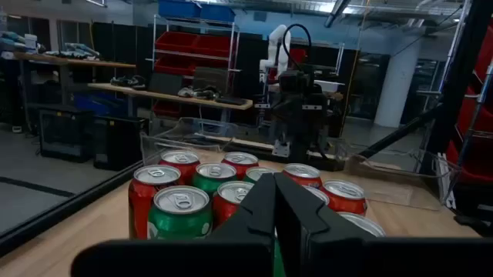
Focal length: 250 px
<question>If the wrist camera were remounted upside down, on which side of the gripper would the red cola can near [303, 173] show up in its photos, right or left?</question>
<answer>Left.</answer>
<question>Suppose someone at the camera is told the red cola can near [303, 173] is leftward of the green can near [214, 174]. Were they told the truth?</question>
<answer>No.</answer>
